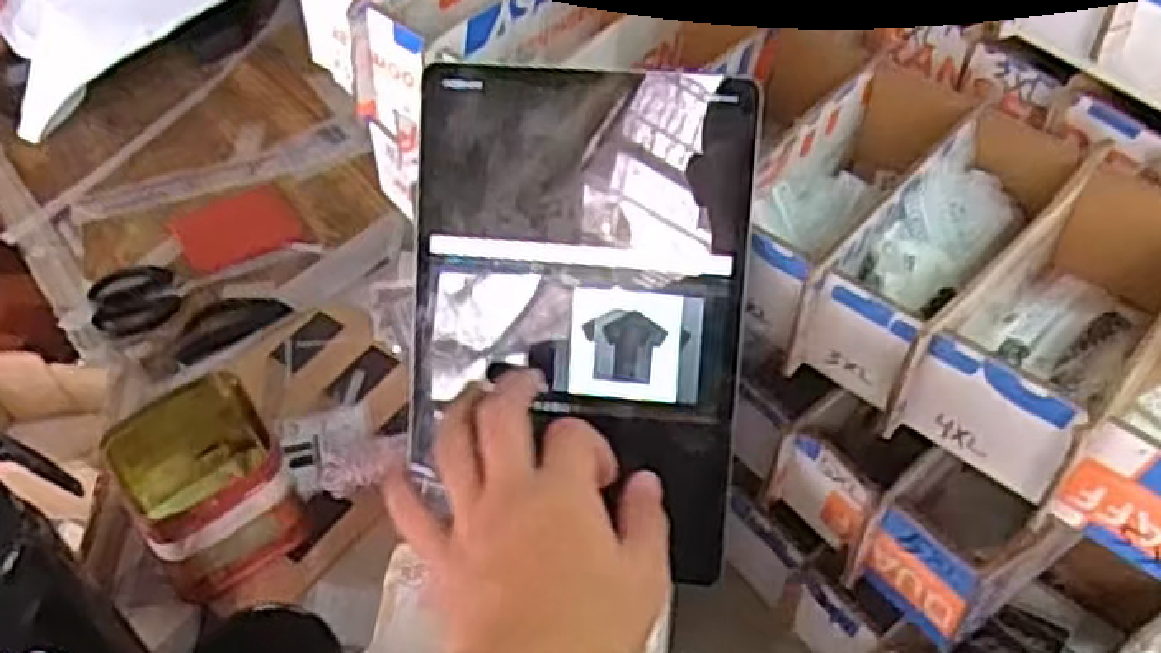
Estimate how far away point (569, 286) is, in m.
0.56
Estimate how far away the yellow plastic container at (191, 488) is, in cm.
68.7
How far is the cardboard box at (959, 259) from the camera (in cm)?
58.6
